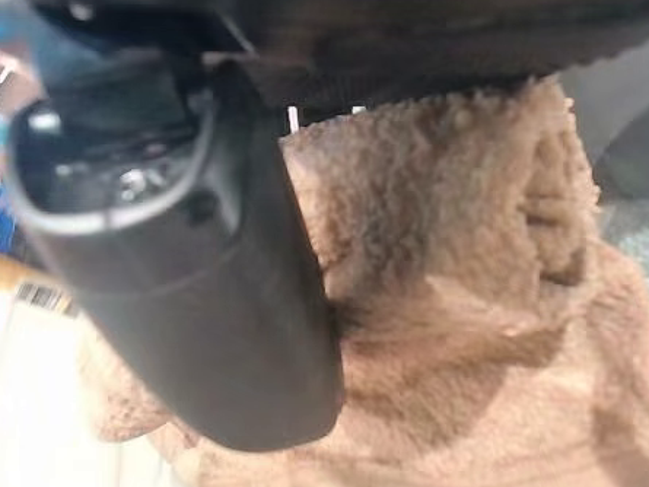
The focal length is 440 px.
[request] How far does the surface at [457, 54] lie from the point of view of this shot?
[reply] 5.9 cm
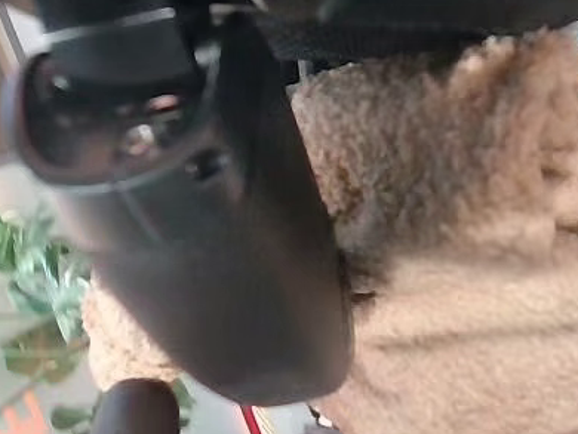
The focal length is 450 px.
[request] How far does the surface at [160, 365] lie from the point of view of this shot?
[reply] 14.2 cm
